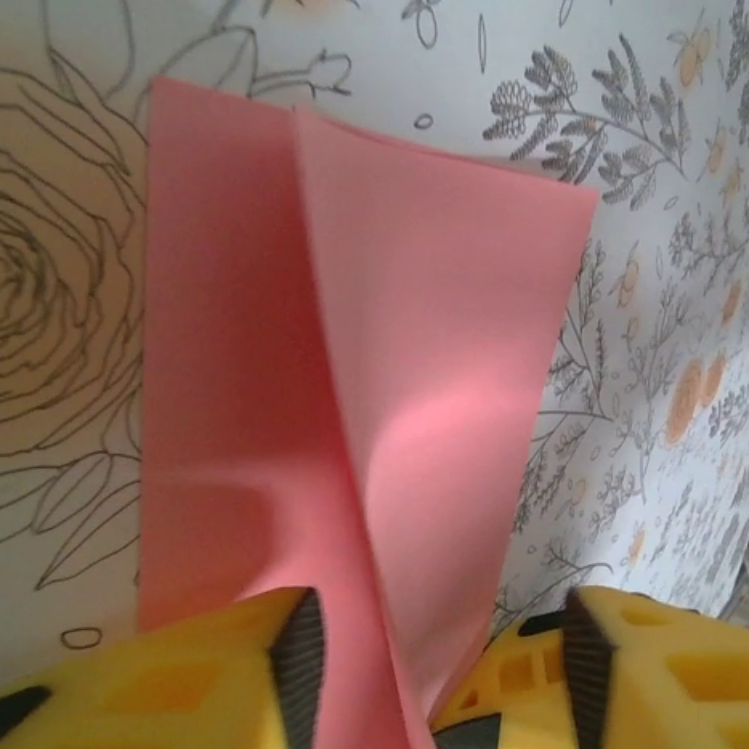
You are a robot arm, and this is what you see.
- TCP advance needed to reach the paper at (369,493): 2.7 centimeters
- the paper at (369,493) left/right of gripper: Left
